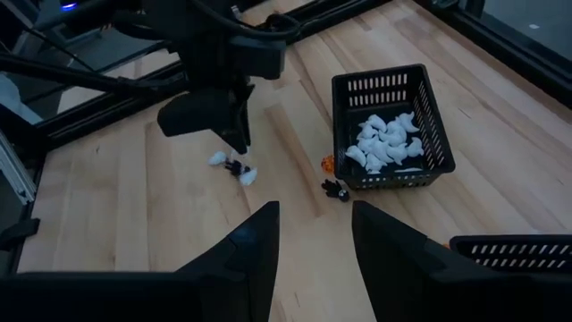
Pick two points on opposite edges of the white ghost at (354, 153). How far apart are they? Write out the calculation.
Real size ≈ 2.5 cm
Edges: (348, 148), (365, 161)
Apparent size = √((365 - 348)² + (161 - 148)²) = 21 px
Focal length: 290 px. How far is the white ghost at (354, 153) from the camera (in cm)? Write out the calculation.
Depth = focal length · real size / apparent size = 290 · 2.5 / 21 = 34.5 cm
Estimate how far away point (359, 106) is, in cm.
40.1
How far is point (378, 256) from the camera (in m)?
0.08
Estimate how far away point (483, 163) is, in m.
0.32
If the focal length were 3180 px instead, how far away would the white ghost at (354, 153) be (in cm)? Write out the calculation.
Depth = focal length · real size / apparent size = 3180 · 2.5 / 21 = 378.6 cm
